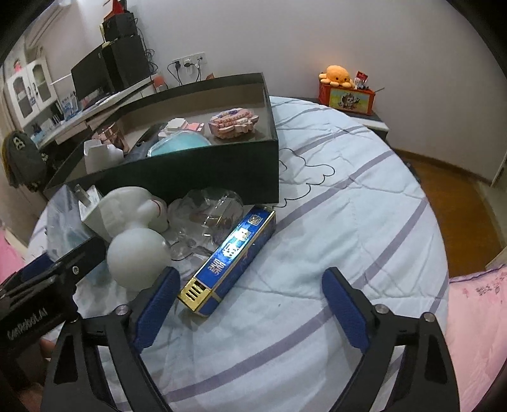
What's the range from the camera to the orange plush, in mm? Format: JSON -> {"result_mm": 804}
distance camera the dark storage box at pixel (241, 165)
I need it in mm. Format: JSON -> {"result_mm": 124}
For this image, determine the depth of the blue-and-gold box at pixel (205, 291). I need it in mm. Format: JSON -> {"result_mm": 98}
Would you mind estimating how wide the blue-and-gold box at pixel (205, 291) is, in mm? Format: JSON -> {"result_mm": 21}
